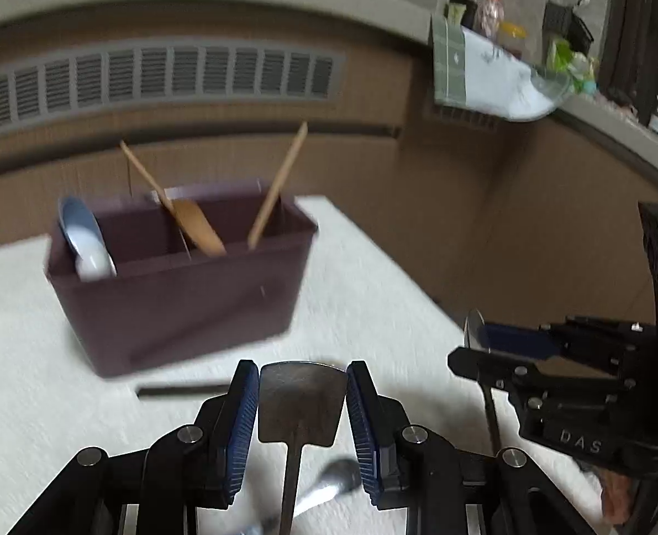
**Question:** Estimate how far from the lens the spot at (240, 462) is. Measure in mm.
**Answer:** Somewhere near 80 millimetres.

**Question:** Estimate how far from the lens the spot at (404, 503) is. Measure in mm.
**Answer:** Its depth is about 67 millimetres.

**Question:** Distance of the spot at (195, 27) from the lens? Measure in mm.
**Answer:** 294 millimetres from the camera.

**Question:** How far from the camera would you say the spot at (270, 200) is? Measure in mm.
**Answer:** That's 284 millimetres.

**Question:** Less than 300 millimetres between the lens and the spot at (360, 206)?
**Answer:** no

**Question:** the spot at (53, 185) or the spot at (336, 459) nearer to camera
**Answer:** It looks like the spot at (336, 459) is nearer.

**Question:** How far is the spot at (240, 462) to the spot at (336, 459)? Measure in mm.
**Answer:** The distance is about 162 millimetres.

